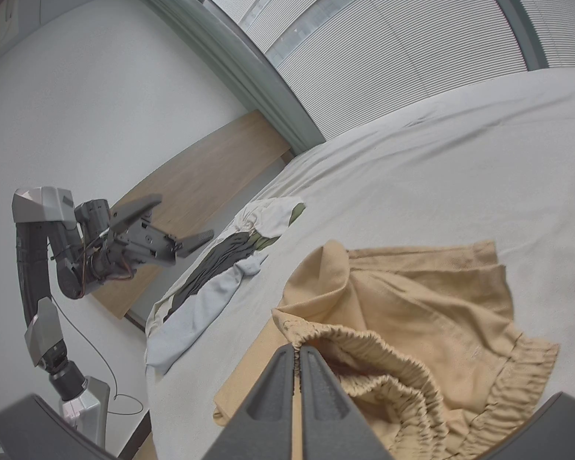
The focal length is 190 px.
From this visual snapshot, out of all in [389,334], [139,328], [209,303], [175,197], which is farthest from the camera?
[175,197]

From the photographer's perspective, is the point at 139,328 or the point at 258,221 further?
the point at 139,328

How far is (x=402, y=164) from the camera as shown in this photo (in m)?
0.341

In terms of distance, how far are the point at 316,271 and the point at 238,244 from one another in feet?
1.157

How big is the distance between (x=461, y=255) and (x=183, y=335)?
19.94 inches

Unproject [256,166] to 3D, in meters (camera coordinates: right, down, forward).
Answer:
(-0.200, -0.414, 1.214)

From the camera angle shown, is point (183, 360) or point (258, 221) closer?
point (183, 360)

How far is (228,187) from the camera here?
3.566 ft

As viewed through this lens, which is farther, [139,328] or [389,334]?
[139,328]

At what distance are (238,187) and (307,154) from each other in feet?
1.568

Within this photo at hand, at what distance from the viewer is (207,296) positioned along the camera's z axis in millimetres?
423

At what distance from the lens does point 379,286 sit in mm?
136

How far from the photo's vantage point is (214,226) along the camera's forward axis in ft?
3.428

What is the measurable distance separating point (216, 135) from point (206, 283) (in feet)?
3.184

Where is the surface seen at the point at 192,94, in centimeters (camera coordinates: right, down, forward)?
(-65.0, -92.4, 108.3)

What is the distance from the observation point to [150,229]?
236 mm

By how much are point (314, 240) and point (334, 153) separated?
0.558 m

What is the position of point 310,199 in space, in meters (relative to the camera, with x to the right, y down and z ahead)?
(0.064, -0.086, 0.526)

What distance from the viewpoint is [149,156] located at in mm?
911

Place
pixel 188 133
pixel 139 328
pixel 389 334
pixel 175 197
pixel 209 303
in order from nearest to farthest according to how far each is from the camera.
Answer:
1. pixel 389 334
2. pixel 209 303
3. pixel 139 328
4. pixel 175 197
5. pixel 188 133

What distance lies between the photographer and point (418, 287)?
0.452ft

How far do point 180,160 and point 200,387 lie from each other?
3.461 feet

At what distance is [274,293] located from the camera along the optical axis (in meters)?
0.307
